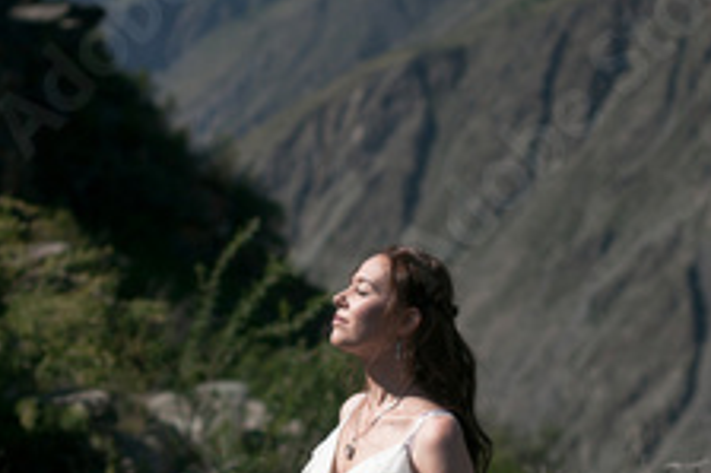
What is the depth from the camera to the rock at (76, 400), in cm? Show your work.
Edge pixels: (43, 402), (113, 402)
Physical size across the line of sight ≈ 32.9 cm
Size in pixels = 113 - 43 = 70 px
Focal length ≈ 1240 px
Distance from the camera = focal length × physical size / size in pixels = 1240 × 32.9 / 70 = 582.8 cm
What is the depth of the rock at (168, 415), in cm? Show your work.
Edge pixels: (143, 396), (202, 431)
Physical size across the line of sight ≈ 37.6 cm
Size in pixels = √((202 - 143)² + (431 - 396)²) = 69 px
Distance from the camera = focal length × physical size / size in pixels = 1240 × 37.6 / 69 = 675.7 cm
